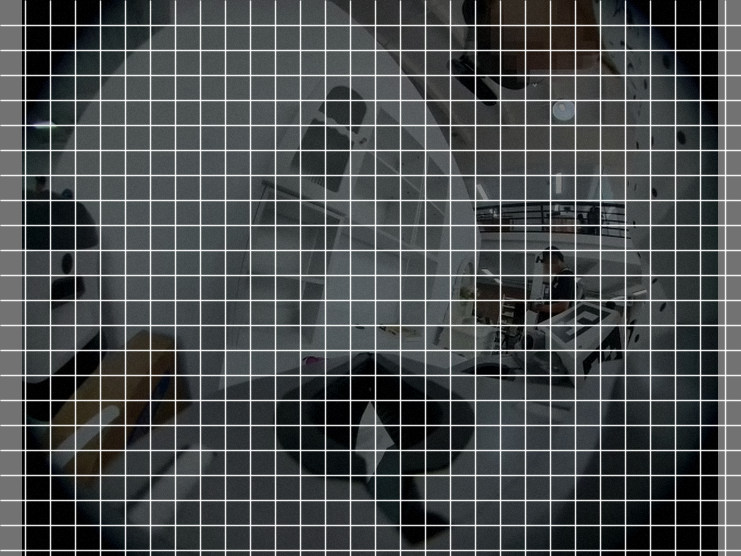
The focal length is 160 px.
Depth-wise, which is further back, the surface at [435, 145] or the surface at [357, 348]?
The surface at [435, 145] is deeper.
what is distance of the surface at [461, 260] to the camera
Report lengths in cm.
Close to 179.0 cm.
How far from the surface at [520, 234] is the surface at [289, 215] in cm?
Estimated: 421.9 cm.
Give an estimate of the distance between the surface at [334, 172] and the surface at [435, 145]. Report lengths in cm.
That's roughly 140.5 cm.
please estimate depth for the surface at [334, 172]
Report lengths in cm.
51.0 cm or so.
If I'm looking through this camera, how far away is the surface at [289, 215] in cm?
Roughly 62.6 cm from the viewpoint.
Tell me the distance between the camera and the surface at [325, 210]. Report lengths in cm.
That's 52.5 cm.
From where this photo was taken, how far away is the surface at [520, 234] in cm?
It's 274.0 cm away.
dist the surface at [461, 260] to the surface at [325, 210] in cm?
177.6 cm
